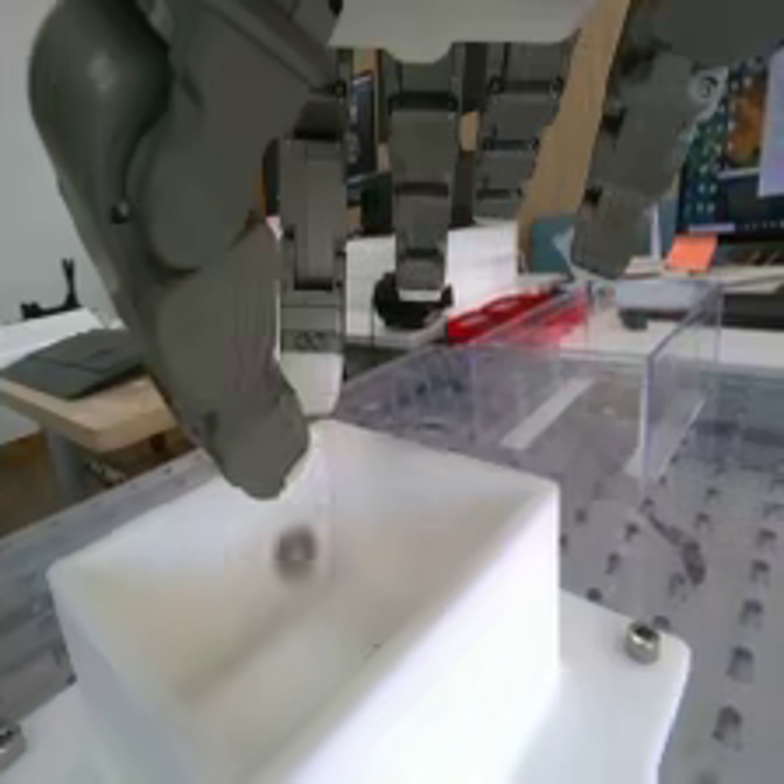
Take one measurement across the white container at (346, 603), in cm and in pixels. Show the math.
Physical size ≈ 14.3 cm
Edge pixels: (57, 603), (558, 603)
Size in pixels = 558 − 57 = 501 px
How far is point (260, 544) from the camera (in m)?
0.17
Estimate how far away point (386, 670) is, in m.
0.10
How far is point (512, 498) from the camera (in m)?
0.14
